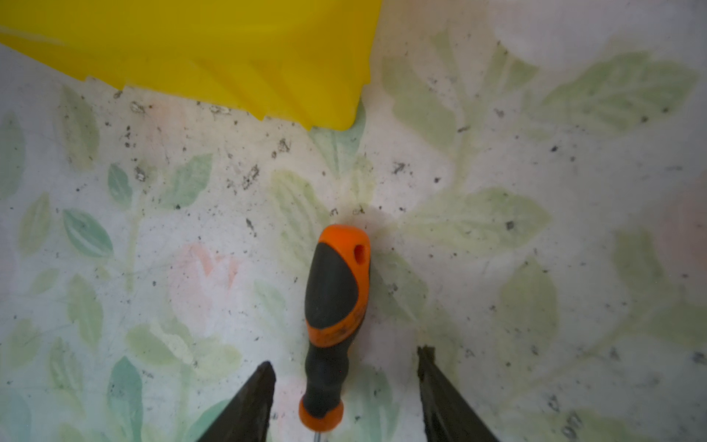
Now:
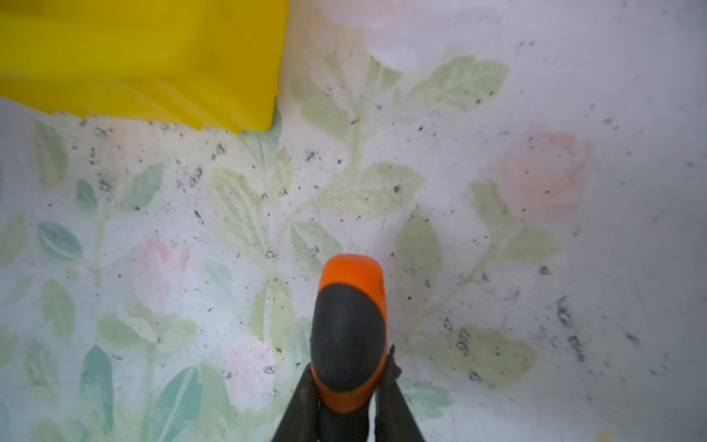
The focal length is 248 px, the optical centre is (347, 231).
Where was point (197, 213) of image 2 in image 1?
[249, 223]
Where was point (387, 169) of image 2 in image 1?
[501, 197]
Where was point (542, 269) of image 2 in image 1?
[698, 355]
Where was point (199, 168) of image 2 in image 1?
[255, 167]
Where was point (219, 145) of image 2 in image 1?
[282, 140]
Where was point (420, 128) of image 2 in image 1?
[553, 148]
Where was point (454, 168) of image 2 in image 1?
[594, 208]
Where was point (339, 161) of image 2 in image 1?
[436, 180]
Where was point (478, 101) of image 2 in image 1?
[645, 119]
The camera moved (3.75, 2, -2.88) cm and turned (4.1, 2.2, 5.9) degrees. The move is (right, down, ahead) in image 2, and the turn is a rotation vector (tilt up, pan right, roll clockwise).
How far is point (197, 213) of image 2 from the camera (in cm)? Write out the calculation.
In image 1: (249, 223)
Lens distortion: small
Corrected for the turn = (249, 223) rotated by (-4.1, -2.2, -5.9) degrees = (238, 252)
Shift in x = 238 − 197 = 41 px
Pixels from centre = 238 − 347 = -109 px
Depth = (focal length × move right − pixels from centre × move ahead) ÷ shift = (248 × 3.75 − (-109) × (-2.88)) ÷ 41 = (930 − 313.92) ÷ 41 = 616.08 ÷ 41 = 15.0 cm
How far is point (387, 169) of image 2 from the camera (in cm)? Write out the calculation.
In image 1: (501, 197)
Lens distortion: small
Corrected for the turn = (501, 197) rotated by (-4.1, -2.2, -5.9) degrees = (484, 201)
Shift in x = 484 − 387 = 97 px
Pixels from centre = 484 − 347 = 137 px
Depth = (focal length × move right − pixels from centre × move ahead) ÷ shift = (248 × 3.75 − 137 × (-2.88)) ÷ 97 = (930 − (-394.56)) ÷ 97 = 1324.56 ÷ 97 = 13.7 cm
